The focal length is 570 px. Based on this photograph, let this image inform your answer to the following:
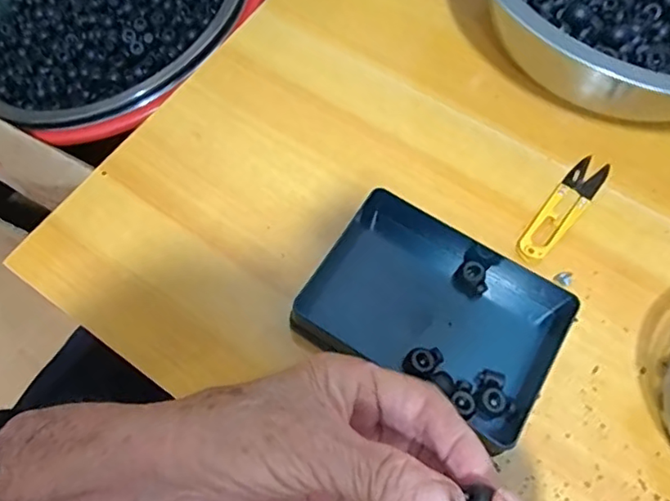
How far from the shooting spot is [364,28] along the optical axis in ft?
1.59

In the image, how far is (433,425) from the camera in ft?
0.79

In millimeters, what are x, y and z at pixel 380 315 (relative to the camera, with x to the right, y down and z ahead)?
(28, 41, 371)

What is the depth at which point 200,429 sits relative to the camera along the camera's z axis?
0.709ft

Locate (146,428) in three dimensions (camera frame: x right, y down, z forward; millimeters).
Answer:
(-74, 70, 220)

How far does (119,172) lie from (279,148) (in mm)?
123

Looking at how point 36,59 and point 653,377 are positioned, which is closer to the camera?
point 653,377

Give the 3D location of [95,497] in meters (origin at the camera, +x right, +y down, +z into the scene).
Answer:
(-0.098, 0.101, 0.229)

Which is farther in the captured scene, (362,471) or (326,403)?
(326,403)

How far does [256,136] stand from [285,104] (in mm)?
38

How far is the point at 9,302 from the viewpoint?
0.81 meters

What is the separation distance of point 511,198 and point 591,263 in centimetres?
6.8

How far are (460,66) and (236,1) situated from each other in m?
0.22

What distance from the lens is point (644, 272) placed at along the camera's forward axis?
1.345 ft

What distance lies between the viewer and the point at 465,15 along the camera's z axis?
50.2 cm

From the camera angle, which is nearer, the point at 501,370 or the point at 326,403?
the point at 326,403

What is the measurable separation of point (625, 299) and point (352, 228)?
18.9cm

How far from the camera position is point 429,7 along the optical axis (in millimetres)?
499

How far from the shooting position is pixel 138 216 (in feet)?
1.30

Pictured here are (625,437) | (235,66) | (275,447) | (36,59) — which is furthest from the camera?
(36,59)

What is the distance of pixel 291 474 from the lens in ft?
0.70

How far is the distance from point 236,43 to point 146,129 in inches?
4.16

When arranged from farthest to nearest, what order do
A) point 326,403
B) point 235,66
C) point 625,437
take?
point 235,66 → point 625,437 → point 326,403
